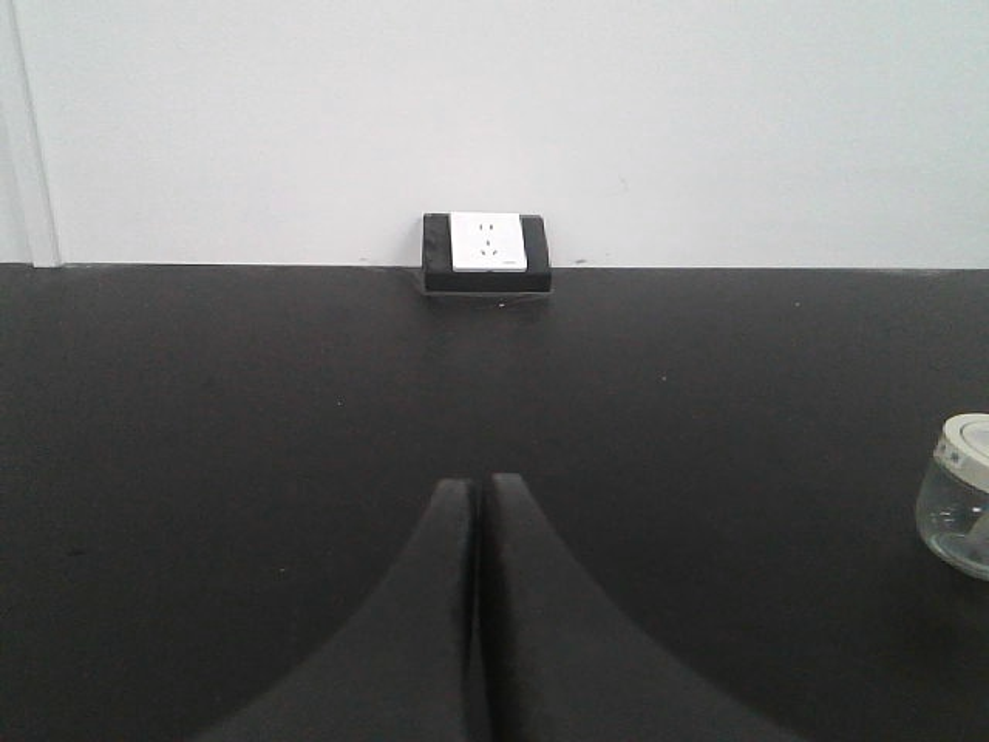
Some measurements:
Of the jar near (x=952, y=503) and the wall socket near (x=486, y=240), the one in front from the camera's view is the jar.
